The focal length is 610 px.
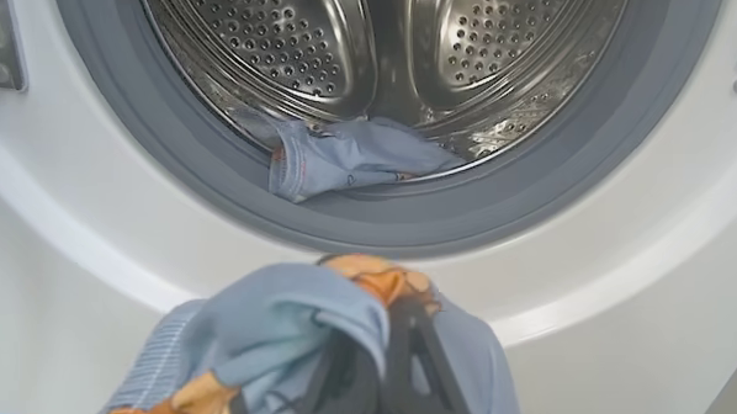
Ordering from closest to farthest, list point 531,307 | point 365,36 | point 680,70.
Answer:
point 680,70, point 531,307, point 365,36

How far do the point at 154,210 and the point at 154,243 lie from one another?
0.93 inches

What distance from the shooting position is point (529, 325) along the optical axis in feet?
1.330

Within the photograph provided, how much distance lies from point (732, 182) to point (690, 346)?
0.132 metres

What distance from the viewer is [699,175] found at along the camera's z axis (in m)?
0.351

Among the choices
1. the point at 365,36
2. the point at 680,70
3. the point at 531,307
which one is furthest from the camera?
the point at 365,36

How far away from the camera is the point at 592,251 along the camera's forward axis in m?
0.384

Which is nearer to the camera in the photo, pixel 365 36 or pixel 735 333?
pixel 735 333

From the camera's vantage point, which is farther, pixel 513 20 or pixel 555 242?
pixel 513 20

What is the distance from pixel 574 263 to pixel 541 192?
0.061m

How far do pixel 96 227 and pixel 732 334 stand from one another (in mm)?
423

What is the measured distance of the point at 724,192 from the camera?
35.0 cm

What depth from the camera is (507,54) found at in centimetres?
66.1

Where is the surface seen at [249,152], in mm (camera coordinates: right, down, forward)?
(-74, -34, 384)

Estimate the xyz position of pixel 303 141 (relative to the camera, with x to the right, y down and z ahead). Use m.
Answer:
(-0.041, -0.043, 0.400)

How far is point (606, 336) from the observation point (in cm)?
40.6

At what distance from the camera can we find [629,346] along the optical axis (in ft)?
1.353

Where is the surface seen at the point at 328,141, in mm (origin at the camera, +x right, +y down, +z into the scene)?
(-25, -43, 400)

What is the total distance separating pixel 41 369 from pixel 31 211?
0.127 m

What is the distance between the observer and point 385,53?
0.642m

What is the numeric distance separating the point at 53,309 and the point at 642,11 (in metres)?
0.386

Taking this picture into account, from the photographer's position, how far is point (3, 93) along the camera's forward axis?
0.314 m

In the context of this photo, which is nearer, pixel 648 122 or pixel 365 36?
pixel 648 122
